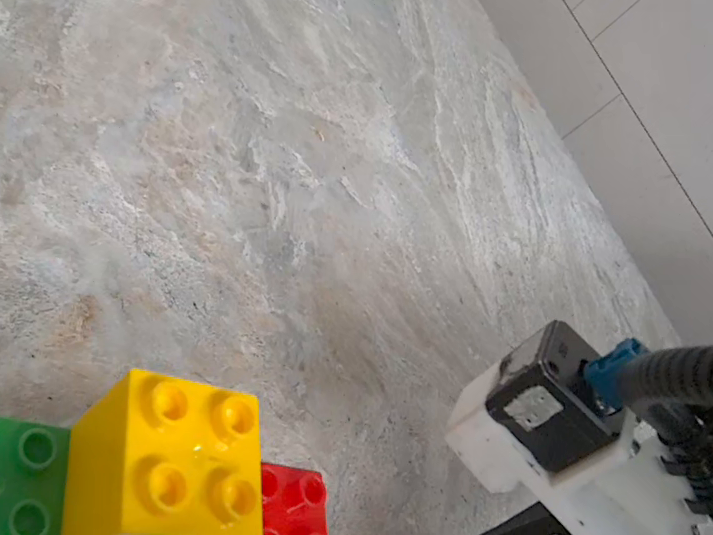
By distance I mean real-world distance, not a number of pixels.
From point (585, 528) to point (195, 217) it is nine inches.
Along the camera's viewing axis, point (195, 217) is thirteen inches out.
In terms of distance to the camera, between point (288, 83) and point (540, 49) the larger belongs to point (540, 49).
The estimated depth of point (283, 228) from the camera is fifteen inches.
In terms of distance to the camera, between point (372, 465) and point (585, 528) the larger belongs to point (372, 465).
Point (573, 475) is at a depth of eight inches.
Point (283, 228) and point (288, 83) are five inches apart.
As the crow flies, point (540, 49) to point (573, 475) is twenty-four inches.
